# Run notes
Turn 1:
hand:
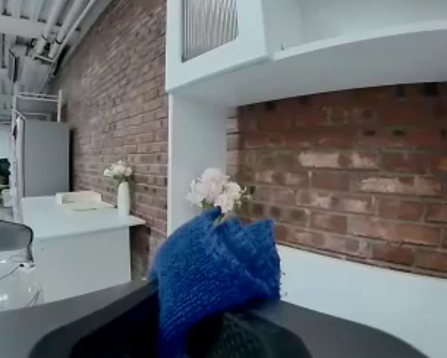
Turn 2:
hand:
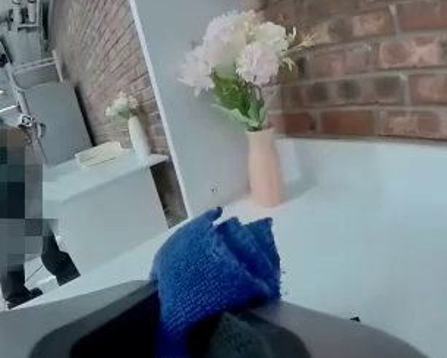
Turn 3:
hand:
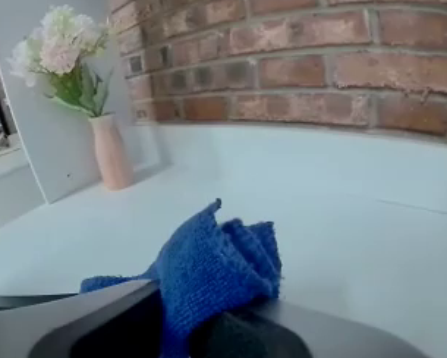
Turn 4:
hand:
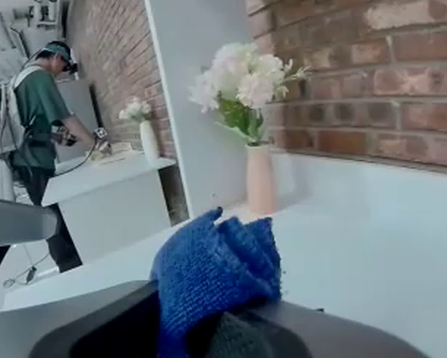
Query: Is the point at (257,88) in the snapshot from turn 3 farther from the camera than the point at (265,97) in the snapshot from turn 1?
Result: no
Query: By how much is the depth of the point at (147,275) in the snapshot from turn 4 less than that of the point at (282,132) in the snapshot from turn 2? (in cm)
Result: 25.7 centimeters
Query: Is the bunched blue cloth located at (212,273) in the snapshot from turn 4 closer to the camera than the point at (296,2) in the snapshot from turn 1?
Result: yes
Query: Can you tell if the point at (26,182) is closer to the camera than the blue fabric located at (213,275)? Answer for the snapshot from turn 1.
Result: no
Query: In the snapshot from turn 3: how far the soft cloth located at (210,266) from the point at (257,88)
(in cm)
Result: 36.2 centimeters
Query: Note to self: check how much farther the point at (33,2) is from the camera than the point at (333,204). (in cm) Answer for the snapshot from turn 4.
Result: 118.4 centimeters
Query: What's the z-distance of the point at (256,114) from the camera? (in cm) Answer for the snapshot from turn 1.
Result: 76.2 centimeters
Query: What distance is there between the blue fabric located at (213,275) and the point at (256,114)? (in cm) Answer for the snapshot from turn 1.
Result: 74.4 centimeters
